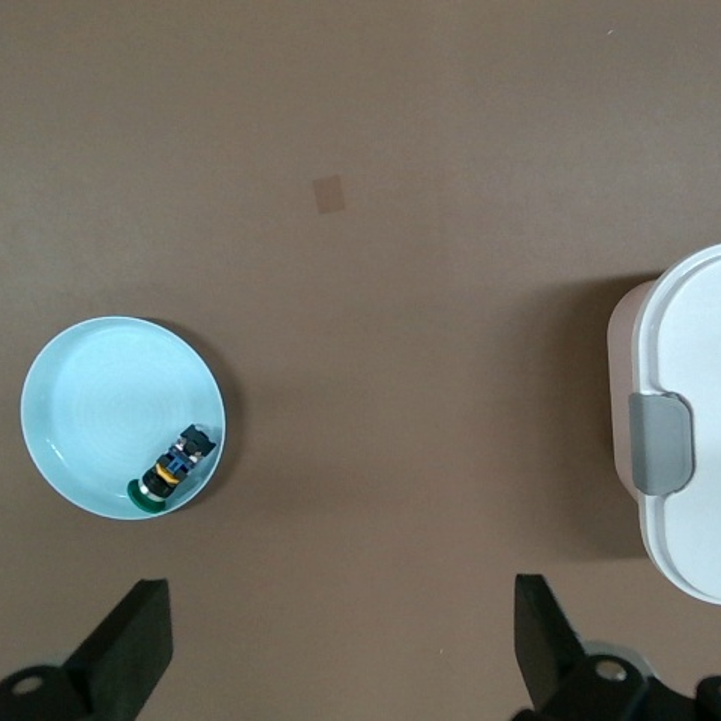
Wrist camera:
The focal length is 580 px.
Q: Tell me if the light blue plate seen at <116, 386> is further right than the fingers.
A: No
Q: To have my jaws aim straight at the light blue plate seen at <116, 386>, which way in my camera view: up or down? Use a full sentence.
A: To point straight at the light blue plate seen at <116, 386>, the robot's hand shifts in its camera picture up.
Q: how far ahead of the gripper tips is the light blue plate seen at <116, 386> along its axis
I need it in centimeters. Use a full sentence.
A: Only counting the approach direction, the light blue plate seen at <116, 386> is forward of the fingertip plane by 36.8 cm.
